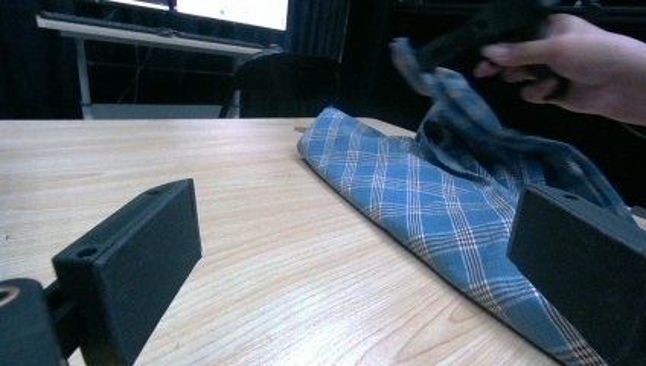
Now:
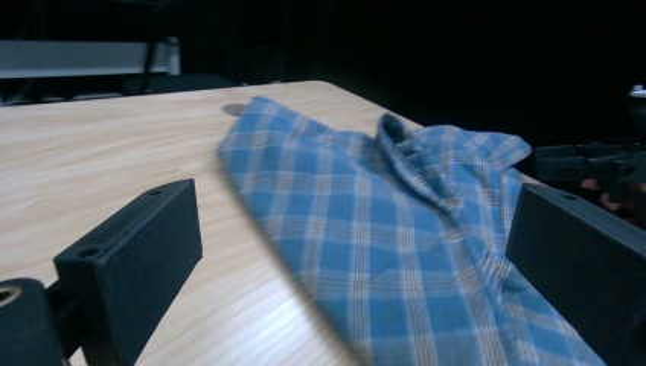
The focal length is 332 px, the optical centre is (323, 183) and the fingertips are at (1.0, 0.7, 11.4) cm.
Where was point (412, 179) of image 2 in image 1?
[452, 165]
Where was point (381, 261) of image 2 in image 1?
[430, 200]
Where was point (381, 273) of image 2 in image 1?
[430, 204]
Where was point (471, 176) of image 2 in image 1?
[498, 163]
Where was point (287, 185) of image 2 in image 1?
[354, 159]
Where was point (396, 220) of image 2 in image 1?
[440, 180]
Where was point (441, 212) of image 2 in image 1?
[475, 182]
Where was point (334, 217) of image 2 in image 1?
[391, 176]
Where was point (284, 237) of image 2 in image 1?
[353, 188]
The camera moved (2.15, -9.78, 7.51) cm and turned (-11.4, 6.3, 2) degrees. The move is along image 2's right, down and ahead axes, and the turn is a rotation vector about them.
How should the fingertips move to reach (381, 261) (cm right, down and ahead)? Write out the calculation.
Match in image 1: (430, 200)
Lens distortion: small
With the camera's turn undone = (430, 200) rotated by (11.4, -6.3, -2) degrees = (391, 131)
Parallax in y = 131 - 261 = -130 px
Pixels from centre = 131 - 183 = -52 px
Depth = (focal length × move down - pixels from centre × move ahead) / parallax = (332 × (-9.78) - (-52) × 7.51) / (-130) = (-3246.96 - (-390.52)) / (-130) = -2856.44 / (-130) = 22.0 cm
Right of the camera = (x - centre x) × depth / focal length = (381 - 323) × 22.0 / 332 = 3.8 cm
Down from the camera = (y - centre y) × depth / focal length = (261 - 183) × 22.0 / 332 = 5.2 cm
Offset = (right, down, depth) - fingertips = (3.8, 5.2, 22.0) - (1.0, 0.7, 11.4) = (2.8, 4.5, 10.6) cm
Would closing now pinch that exact spot? no
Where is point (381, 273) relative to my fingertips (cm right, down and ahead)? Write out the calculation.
Match in image 1: (430, 204)
Lens distortion: small
With the camera's turn undone = (430, 204) rotated by (11.4, -6.3, -2) degrees = (391, 135)
Parallax in y = 135 - 273 = -138 px
Pixels from centre = 135 - 183 = -48 px
Depth = (focal length × move down - pixels from centre × move ahead) / parallax = (332 × (-9.78) - (-48) × 7.51) / (-138) = (-3246.96 - (-360.48)) / (-138) = -2886.48 / (-138) = 20.9 cm
Right of the camera = (x - centre x) × depth / focal length = (381 - 323) × 20.9 / 332 = 3.7 cm
Down from the camera = (y - centre y) × depth / focal length = (273 - 183) × 20.9 / 332 = 5.7 cm
Offset = (right, down, depth) - fingertips = (3.7, 5.7, 20.9) - (1.0, 0.7, 11.4) = (2.7, 5.0, 9.5) cm
Would closing now pinch that exact spot? no
